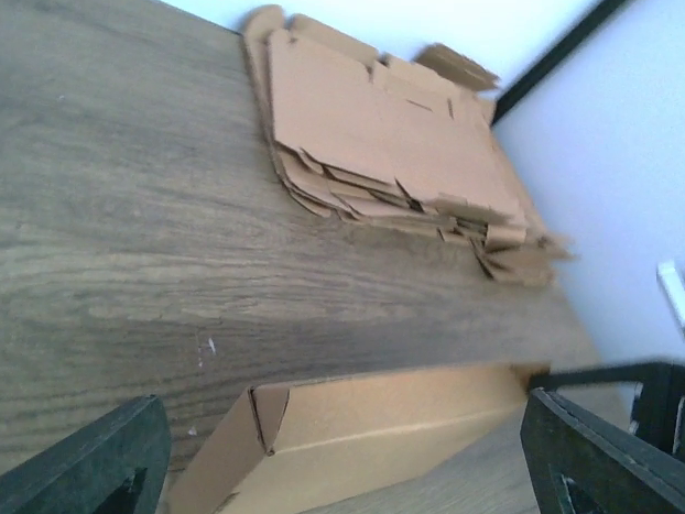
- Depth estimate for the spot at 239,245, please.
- approximately 0.388 m
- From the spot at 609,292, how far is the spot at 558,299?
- approximately 0.100 m
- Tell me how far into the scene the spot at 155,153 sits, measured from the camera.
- approximately 0.392 m
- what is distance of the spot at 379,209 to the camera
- approximately 0.490 m
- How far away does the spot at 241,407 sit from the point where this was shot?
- approximately 0.190 m
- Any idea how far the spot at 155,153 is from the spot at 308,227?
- approximately 0.161 m
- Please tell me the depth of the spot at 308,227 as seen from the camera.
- approximately 0.453 m
